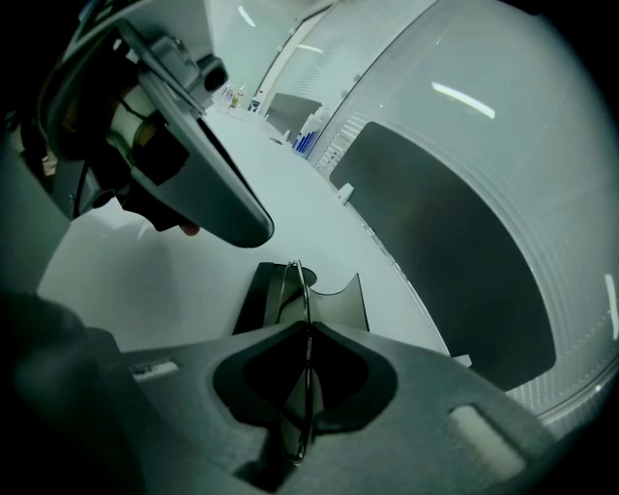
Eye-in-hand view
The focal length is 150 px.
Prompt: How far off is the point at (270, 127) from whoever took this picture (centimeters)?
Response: Looking through the camera, the point at (270, 127) is about 76.8 cm away.

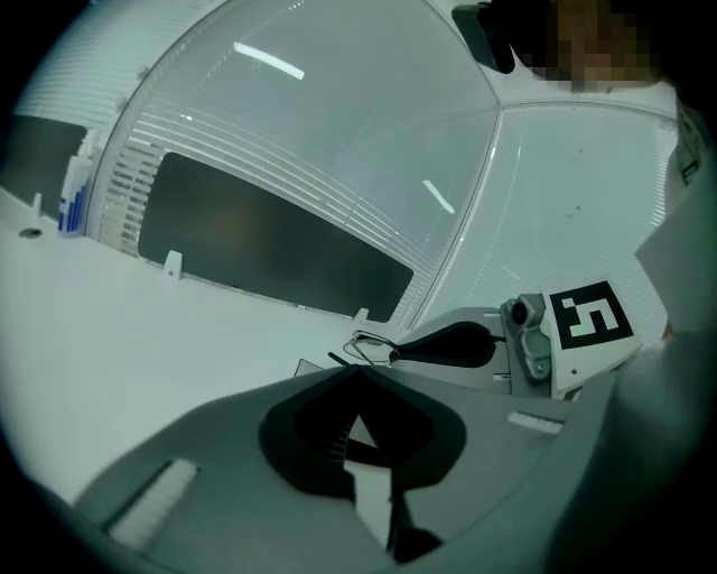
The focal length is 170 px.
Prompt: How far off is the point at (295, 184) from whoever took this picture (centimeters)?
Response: Looking through the camera, the point at (295, 184) is about 37.5 cm away.

